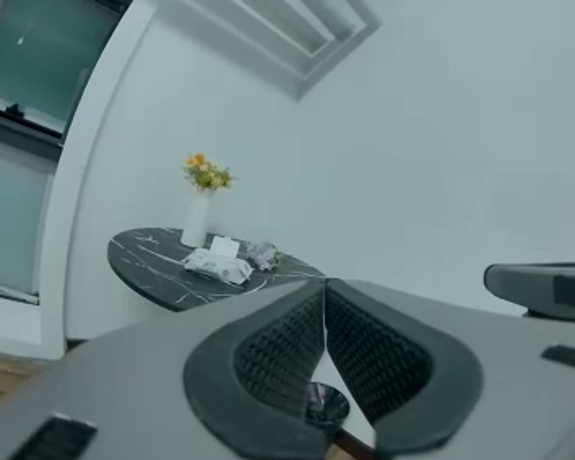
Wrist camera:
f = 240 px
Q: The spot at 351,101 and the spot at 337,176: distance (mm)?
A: About 398 mm apart.
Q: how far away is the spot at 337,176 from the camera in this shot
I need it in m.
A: Roughly 1.10 m.
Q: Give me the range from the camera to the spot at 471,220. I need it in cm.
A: Around 67 cm.
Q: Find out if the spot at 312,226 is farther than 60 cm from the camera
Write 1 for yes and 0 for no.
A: 1
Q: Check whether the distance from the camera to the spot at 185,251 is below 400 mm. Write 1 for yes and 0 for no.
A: 0
